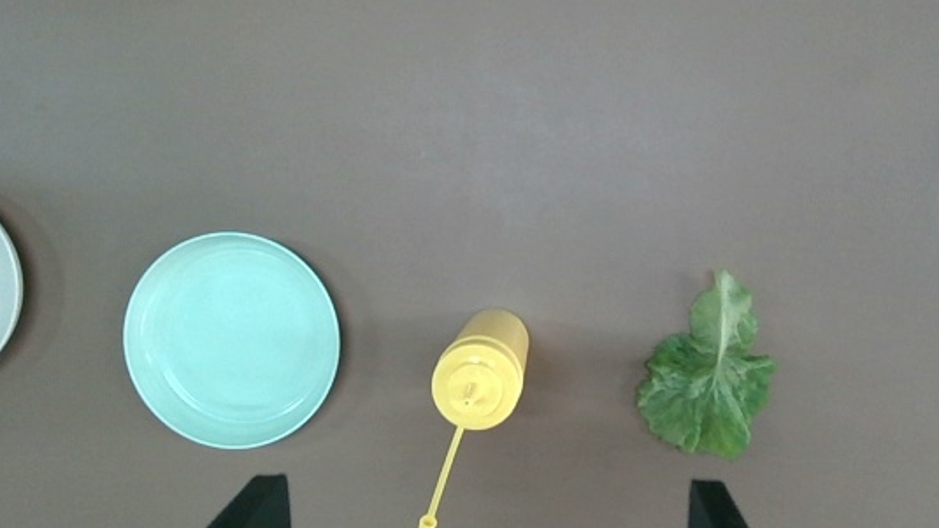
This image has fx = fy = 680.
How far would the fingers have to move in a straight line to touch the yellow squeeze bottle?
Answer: 300 mm
